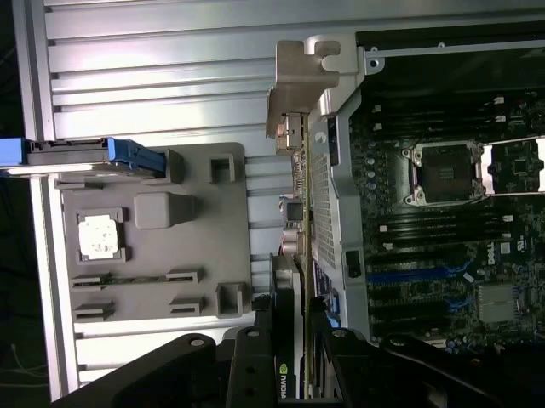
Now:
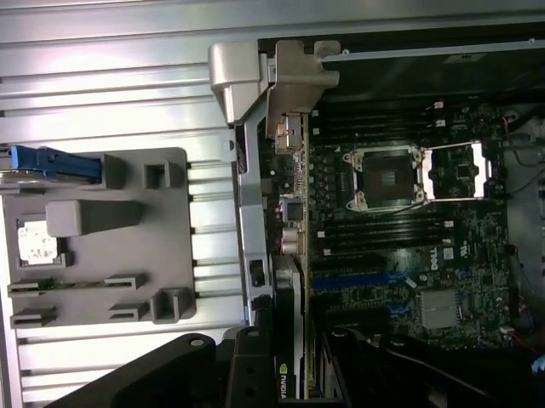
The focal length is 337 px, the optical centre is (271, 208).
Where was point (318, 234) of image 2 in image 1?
[380, 228]
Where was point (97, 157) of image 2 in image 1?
[162, 152]
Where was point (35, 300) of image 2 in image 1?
[93, 295]
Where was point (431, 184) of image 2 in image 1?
[490, 179]
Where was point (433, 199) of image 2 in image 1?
[492, 194]
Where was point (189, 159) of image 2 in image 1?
[246, 154]
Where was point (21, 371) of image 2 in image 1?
[78, 366]
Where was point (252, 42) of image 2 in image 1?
[350, 36]
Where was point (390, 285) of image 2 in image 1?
[448, 279]
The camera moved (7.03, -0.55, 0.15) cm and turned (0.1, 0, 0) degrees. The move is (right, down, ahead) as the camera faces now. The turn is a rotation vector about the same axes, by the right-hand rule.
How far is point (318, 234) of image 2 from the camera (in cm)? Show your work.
In image 1: (380, 228)
Lens distortion: small
With the camera's turn undone = (380, 228) rotated by (-0.1, 0, 0) degrees = (380, 229)
Parallax in x = 380 − 318 = 62 px
Pixels from centre = 380 − 271 = 109 px
Depth = (focal length × move right − pixels from centre × move ahead) / parallax = (337 × 7.03 − 109 × 0.15) / 62 = (2369.11 − 16.35) / 62 = 2352.76 / 62 = 37.9 cm
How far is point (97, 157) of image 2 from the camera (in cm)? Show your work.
In image 1: (162, 152)
Lens distortion: small
With the camera's turn undone = (162, 152) rotated by (-0.1, 0, 0) degrees = (162, 153)
Parallax in x = 162 − 97 = 65 px
Pixels from centre = 162 − 271 = -109 px
Depth = (focal length × move right − pixels from centre × move ahead) / parallax = (337 × 7.03 − (-109) × 0.15) / 65 = (2369.11 − (-16.35)) / 65 = 2385.46 / 65 = 36.7 cm
